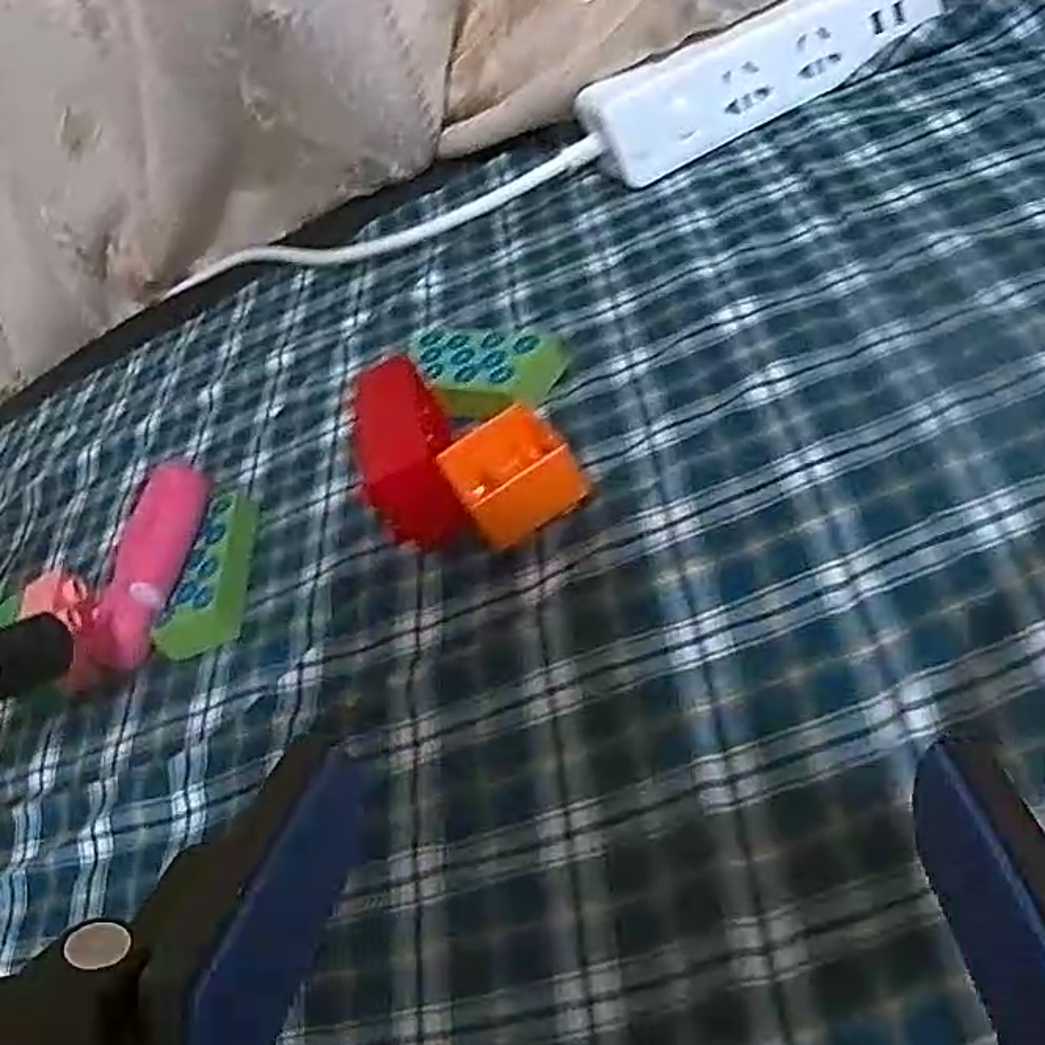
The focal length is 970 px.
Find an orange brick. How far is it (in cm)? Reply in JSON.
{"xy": [520, 474], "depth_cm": 26.2}
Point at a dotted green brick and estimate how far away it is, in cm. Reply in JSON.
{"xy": [206, 609], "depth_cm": 28.4}
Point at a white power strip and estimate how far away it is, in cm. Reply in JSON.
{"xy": [667, 113], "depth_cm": 39.5}
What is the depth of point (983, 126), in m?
0.352
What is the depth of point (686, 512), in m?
0.259
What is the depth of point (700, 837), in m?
0.192
